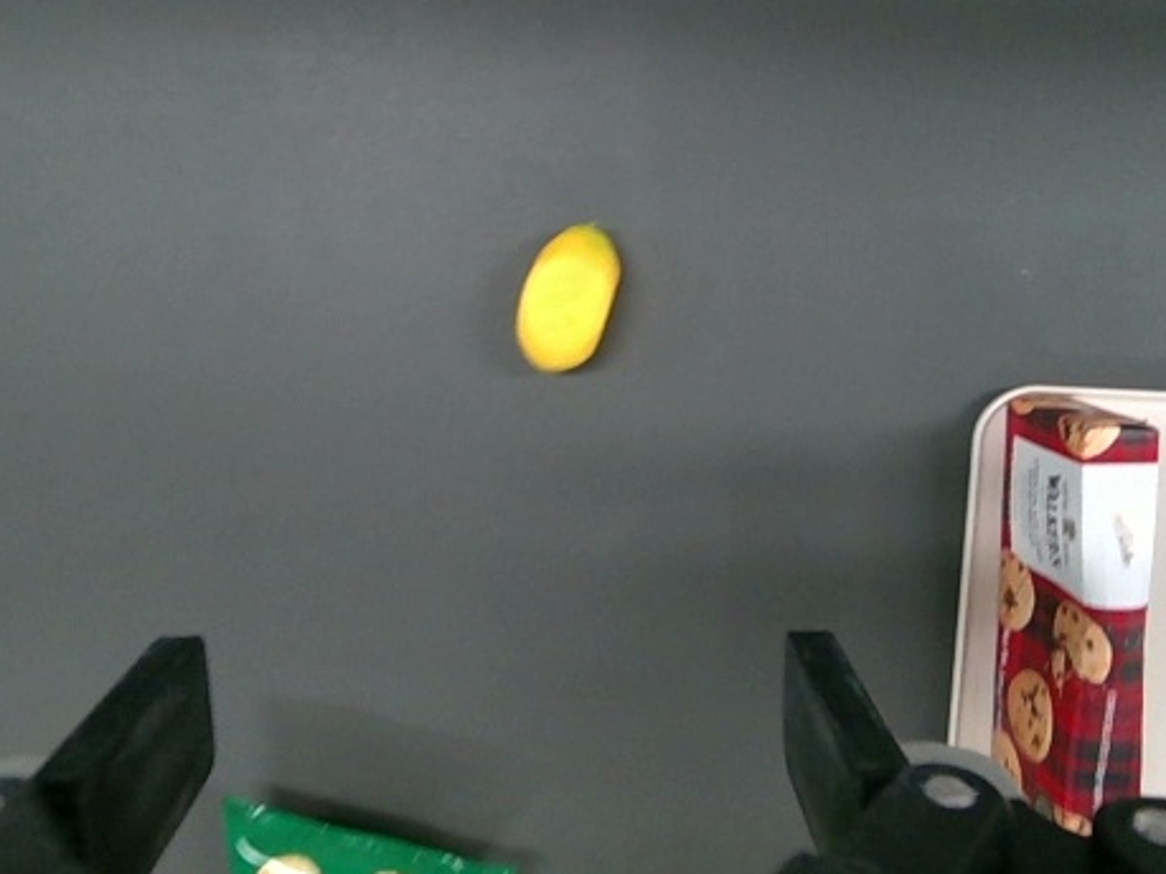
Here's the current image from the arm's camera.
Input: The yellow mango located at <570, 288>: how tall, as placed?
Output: 5.7 cm
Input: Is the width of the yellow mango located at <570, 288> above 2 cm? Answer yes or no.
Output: yes
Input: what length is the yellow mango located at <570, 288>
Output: 8.1 cm
